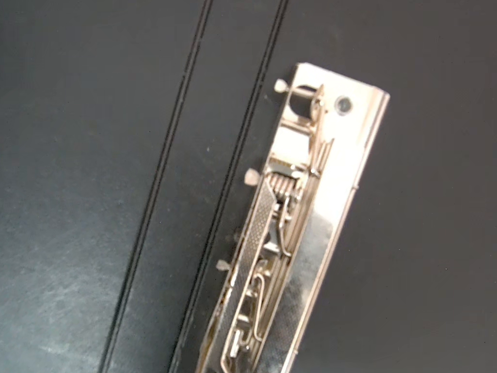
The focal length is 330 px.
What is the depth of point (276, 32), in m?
0.092
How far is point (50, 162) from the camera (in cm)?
9.3
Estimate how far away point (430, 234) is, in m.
0.101
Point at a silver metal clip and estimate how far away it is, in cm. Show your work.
Pixel: (306, 182)
Endpoints: (242, 229), (329, 259)
Apparent size = sqrt((329 - 242)^2 + (259 - 229)^2) = 92 px
Real size ≈ 2.7 cm
Depth = focal length * real size / apparent size = 330 * 2.7 / 92 = 9.7 cm
